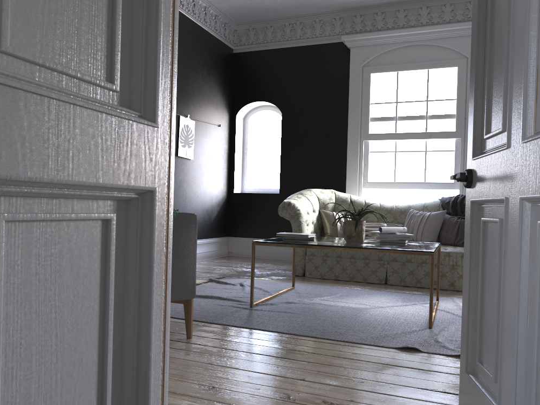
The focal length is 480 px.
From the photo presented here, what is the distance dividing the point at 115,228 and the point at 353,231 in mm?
3056

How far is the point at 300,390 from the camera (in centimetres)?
222

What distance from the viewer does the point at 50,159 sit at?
924 mm

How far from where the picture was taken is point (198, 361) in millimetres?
2586

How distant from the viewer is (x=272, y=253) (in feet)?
25.7

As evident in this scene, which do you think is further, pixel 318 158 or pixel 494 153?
pixel 318 158

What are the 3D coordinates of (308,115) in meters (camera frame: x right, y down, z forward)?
(0.61, -1.39, 7.68)

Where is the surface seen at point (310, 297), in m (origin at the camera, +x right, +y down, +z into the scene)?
(0.38, 0.90, 4.50)

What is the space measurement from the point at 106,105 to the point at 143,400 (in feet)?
2.43

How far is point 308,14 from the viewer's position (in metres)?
7.59

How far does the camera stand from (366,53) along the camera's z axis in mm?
7214

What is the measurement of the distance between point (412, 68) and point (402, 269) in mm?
3157

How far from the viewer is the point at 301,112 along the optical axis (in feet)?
25.3

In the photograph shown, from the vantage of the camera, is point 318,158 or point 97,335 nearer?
point 97,335

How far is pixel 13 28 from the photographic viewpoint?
2.93 ft

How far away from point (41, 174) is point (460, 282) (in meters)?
5.06

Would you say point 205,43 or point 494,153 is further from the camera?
point 205,43

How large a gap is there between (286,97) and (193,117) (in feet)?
5.44

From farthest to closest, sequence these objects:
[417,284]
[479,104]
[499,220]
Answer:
[417,284] → [479,104] → [499,220]

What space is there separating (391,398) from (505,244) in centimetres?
100

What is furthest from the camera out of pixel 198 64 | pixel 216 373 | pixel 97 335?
pixel 198 64

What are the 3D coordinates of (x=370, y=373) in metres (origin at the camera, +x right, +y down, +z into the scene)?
(0.52, 0.89, 2.47)

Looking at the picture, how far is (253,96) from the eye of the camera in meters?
8.05
